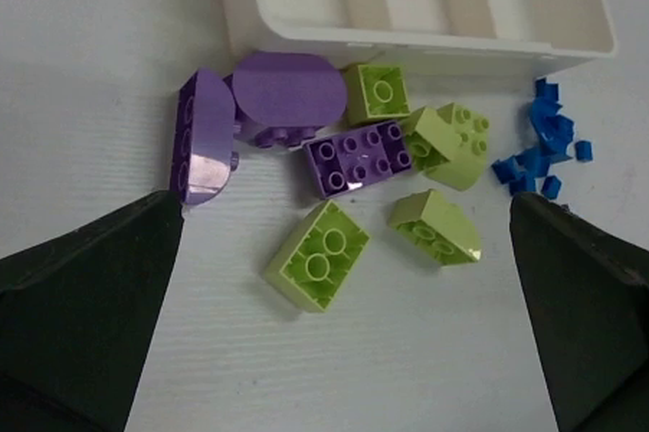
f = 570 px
[request] Of the purple lego located at (353,159) and the lime brick located at (318,255), which is closer to the fingertips on the gripper?
A) the purple lego
B) the lime brick
[reply] B
[request] Is the purple brick located at (289,94) to the left of the tool center point of the end effector?
A) Yes
B) No
[reply] A
[request] Would the gripper fingertips overshoot the purple brick located at (289,94) given a forward move of 0.2 meters?
A) No
B) Yes
[reply] B
[request] Which direction in the image, down or up, should the purple brick located at (289,94) be moved toward the purple lego located at (353,159)?
A) up
B) down
[reply] B
